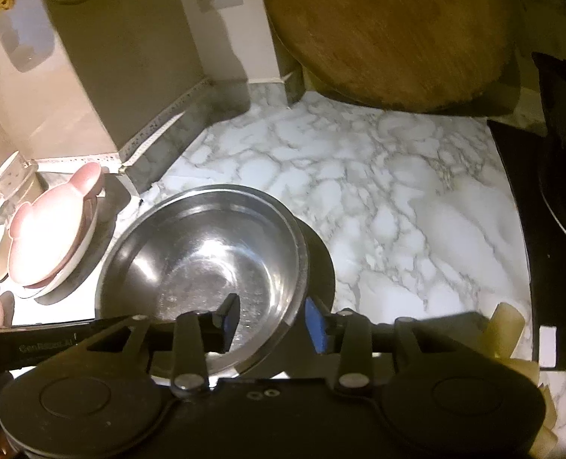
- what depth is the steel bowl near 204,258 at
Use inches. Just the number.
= 9.4
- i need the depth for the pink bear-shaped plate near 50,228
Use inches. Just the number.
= 12.9
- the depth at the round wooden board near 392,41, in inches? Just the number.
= 12.2
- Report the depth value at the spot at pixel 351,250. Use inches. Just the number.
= 10.2
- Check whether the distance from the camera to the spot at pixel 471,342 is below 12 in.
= yes
